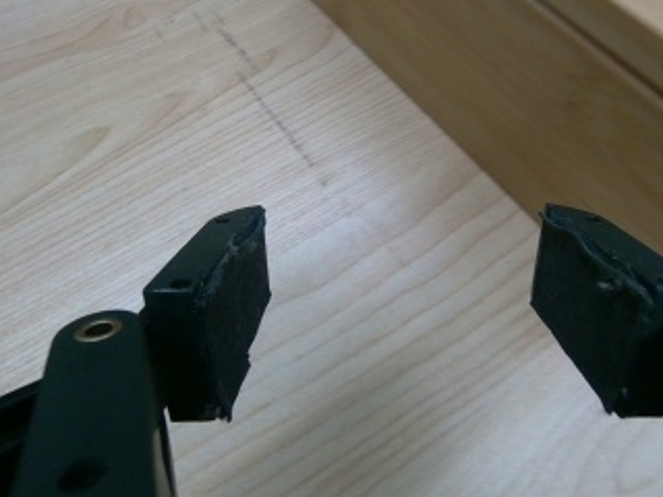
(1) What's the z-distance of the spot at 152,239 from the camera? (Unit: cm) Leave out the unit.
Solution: 17.8
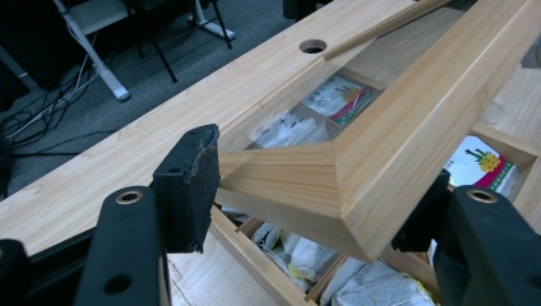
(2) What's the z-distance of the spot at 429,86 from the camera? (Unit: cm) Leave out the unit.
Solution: 8.7
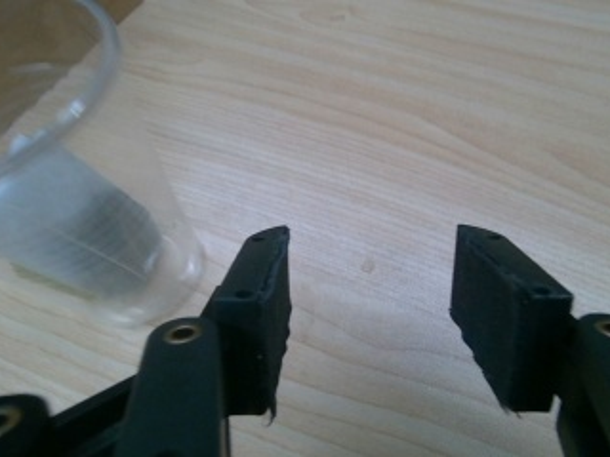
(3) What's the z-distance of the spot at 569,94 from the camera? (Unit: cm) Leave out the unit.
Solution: 20.0
